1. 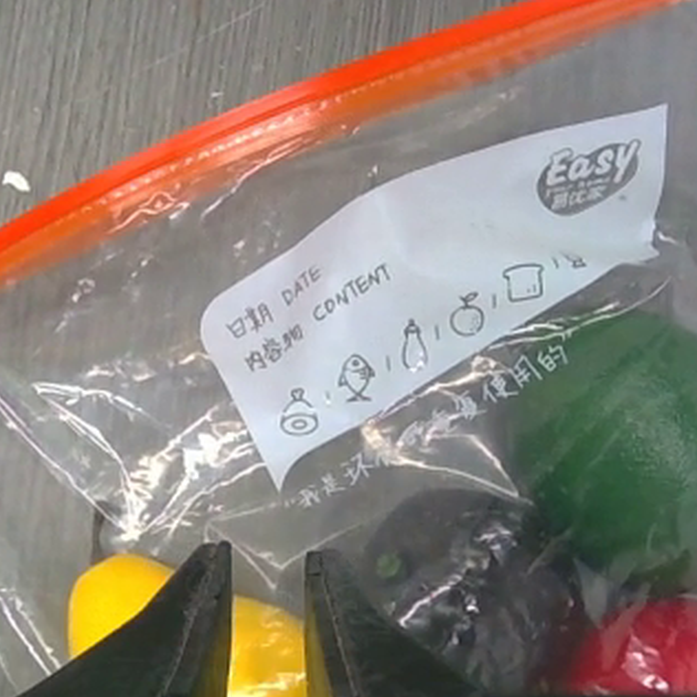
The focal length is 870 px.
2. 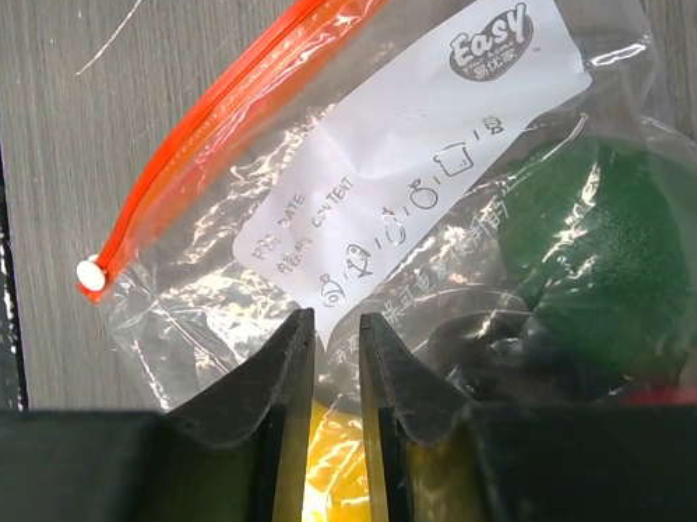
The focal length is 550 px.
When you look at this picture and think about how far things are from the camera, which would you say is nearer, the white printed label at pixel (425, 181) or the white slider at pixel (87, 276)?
the white printed label

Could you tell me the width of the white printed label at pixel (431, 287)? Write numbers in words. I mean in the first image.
five centimetres

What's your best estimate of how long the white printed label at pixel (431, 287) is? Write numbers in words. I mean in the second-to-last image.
thirteen centimetres

